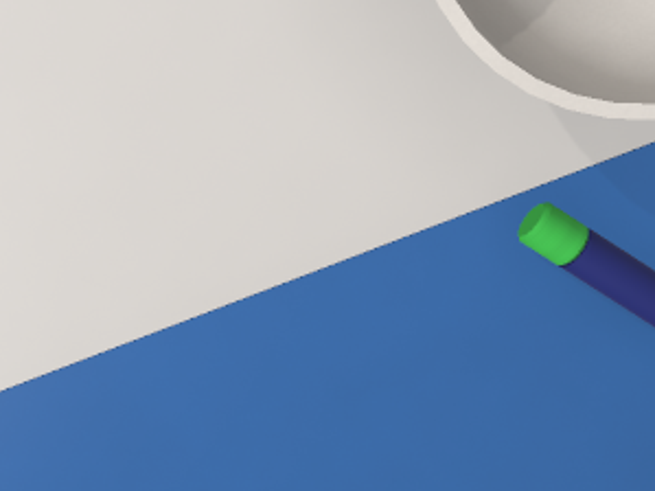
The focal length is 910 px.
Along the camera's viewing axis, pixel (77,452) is 23.8 centimetres out.
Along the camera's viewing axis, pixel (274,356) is 23.3 centimetres out.
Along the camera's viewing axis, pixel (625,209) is 22.7 centimetres out.
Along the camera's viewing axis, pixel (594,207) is 22.7 centimetres out.
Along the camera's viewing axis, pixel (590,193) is 22.6 centimetres out.
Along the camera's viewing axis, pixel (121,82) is 21.3 centimetres out.
